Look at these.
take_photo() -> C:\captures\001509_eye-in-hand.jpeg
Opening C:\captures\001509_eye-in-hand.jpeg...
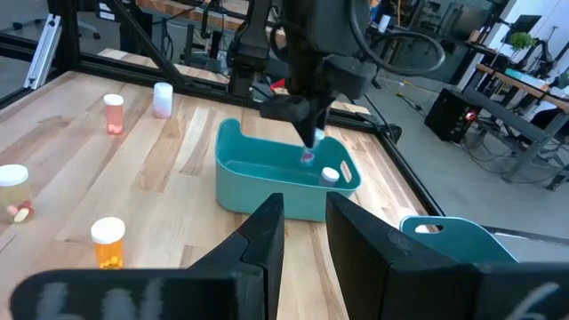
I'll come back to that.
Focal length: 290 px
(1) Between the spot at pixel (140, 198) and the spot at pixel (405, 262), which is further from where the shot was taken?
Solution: spot at pixel (140, 198)
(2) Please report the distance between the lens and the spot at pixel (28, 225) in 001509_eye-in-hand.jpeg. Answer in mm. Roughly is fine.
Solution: 301
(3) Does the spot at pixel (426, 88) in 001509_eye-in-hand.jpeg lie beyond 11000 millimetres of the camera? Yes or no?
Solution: no
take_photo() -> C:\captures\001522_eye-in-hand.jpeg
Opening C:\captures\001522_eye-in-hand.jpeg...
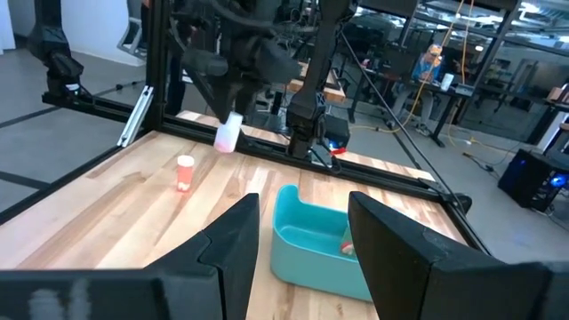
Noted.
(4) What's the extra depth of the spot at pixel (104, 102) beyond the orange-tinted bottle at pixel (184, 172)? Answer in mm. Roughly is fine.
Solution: 235
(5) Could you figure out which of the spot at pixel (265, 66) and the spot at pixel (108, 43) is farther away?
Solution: spot at pixel (108, 43)
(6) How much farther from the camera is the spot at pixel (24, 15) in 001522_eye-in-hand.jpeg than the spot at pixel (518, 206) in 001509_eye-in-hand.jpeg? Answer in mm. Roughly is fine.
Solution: 1153
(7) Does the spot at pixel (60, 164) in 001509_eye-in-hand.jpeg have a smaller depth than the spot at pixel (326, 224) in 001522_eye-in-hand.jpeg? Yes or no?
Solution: yes
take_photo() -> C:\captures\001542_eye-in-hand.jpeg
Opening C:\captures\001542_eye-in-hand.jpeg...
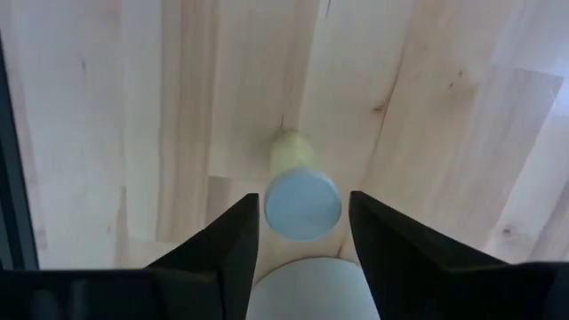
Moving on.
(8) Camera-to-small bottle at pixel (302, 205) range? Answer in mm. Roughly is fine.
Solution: 94
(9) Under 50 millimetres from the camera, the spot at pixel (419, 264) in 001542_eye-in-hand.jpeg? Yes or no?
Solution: no
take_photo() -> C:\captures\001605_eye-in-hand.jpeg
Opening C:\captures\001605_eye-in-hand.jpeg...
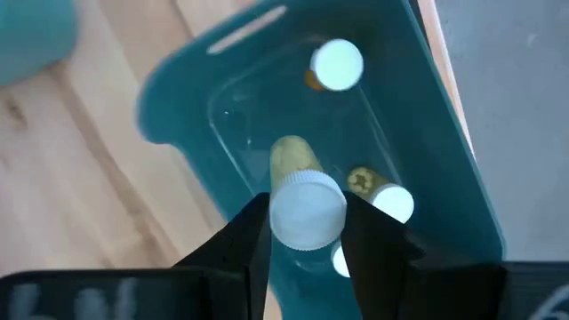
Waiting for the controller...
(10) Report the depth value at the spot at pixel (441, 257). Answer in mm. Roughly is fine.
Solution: 62
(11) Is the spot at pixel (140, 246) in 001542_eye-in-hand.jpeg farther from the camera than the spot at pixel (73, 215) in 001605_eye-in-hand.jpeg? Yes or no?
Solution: no
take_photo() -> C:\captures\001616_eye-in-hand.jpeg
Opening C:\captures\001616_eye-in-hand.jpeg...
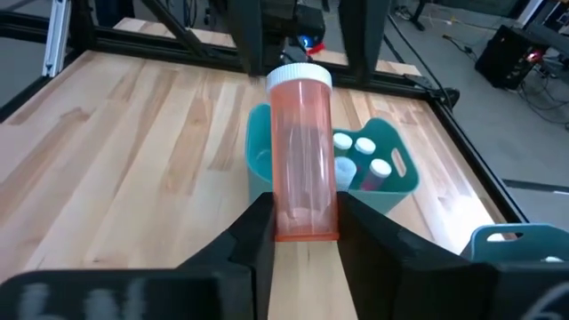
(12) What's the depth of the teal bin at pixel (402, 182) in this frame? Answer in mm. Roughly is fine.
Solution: 350
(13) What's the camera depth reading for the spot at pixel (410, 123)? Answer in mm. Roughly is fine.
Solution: 554
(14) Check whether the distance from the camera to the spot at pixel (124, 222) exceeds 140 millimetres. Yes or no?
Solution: yes
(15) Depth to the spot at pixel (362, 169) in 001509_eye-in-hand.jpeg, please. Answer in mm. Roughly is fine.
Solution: 574
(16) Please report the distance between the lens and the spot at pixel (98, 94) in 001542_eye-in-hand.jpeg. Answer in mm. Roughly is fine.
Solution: 137
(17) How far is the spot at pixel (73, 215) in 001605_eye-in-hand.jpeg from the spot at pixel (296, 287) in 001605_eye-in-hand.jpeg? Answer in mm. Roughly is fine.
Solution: 188
